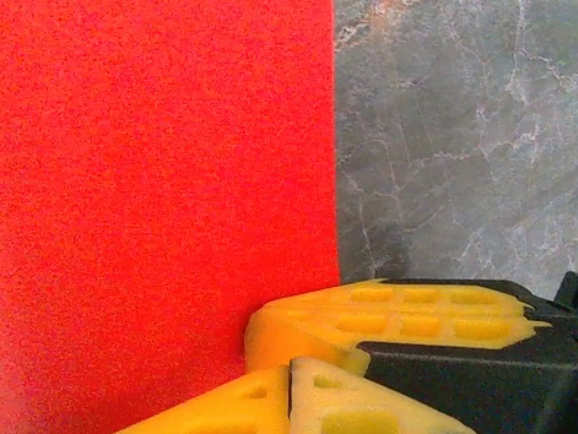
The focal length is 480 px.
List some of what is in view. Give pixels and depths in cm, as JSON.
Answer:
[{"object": "paper", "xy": [128, 155], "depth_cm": 9.0}]

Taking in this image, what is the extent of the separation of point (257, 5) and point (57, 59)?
4.3 centimetres

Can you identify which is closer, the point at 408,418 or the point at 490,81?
the point at 408,418

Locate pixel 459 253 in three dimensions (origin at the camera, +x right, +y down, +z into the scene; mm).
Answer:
(58, 12, 165)

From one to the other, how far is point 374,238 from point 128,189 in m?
0.075

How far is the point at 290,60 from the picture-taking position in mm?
110

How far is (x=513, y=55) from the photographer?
0.532 feet

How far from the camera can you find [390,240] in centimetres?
14.5

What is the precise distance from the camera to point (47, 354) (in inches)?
3.50

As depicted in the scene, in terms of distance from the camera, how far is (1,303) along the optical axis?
0.273 feet

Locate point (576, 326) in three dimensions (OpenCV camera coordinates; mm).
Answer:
(59, 22, 98)

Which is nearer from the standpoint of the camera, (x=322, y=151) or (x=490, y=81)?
(x=322, y=151)

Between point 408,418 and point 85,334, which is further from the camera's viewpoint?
point 85,334

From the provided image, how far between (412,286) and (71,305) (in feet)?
0.268

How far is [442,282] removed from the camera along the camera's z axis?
0.425 ft

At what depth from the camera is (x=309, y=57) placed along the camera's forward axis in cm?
11.3

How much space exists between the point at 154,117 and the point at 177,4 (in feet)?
0.072

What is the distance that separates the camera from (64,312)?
0.291 ft
